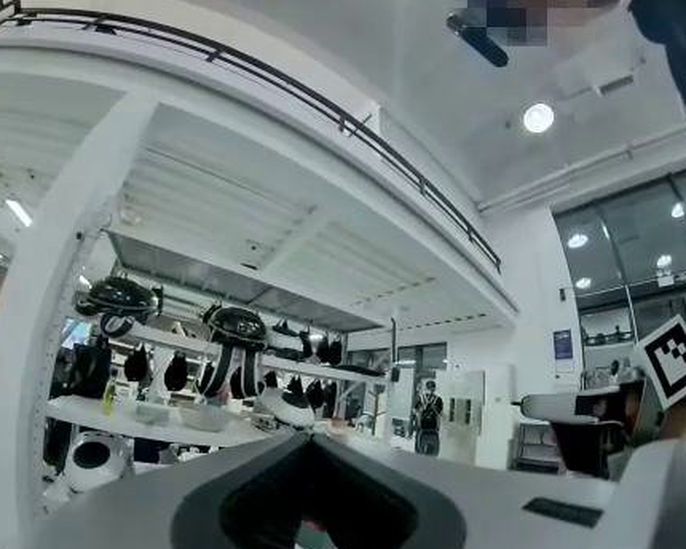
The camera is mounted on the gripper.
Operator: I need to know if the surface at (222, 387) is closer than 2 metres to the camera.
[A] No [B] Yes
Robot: [B] Yes
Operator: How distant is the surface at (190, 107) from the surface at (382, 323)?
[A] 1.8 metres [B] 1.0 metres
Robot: [A] 1.8 metres
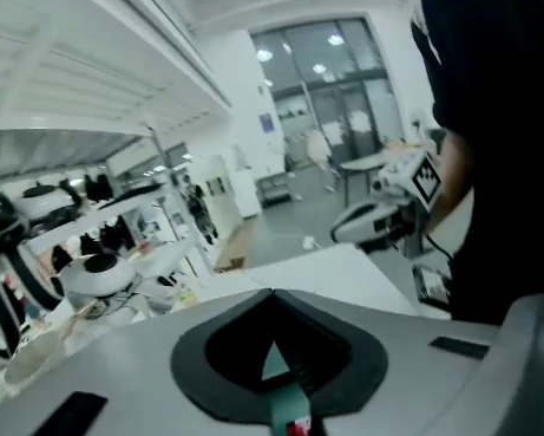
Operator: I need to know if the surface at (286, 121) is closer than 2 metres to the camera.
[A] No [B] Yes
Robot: [A] No
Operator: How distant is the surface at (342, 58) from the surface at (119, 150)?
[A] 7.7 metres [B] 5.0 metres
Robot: [B] 5.0 metres
